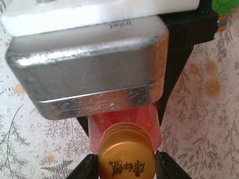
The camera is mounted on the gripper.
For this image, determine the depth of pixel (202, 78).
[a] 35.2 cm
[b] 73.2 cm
a
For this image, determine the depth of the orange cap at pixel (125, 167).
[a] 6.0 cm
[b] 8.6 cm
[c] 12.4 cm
b
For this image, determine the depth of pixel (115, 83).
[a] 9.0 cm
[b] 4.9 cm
b
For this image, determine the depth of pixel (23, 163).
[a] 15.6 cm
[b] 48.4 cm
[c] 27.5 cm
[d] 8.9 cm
c
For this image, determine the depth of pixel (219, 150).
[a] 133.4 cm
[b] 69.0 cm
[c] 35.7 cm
c
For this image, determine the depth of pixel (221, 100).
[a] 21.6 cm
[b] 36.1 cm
b
